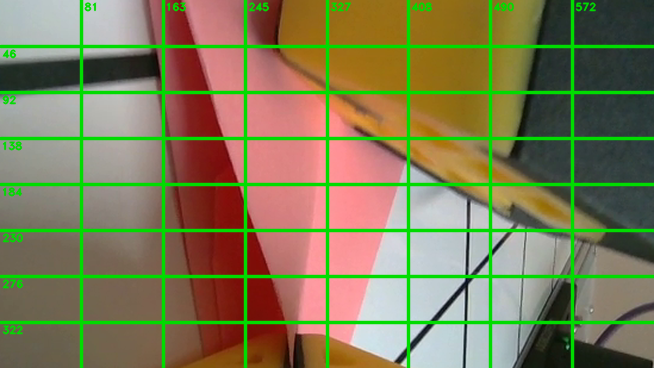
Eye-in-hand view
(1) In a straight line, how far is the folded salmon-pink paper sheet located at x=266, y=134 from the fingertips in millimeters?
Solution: About 44 mm.
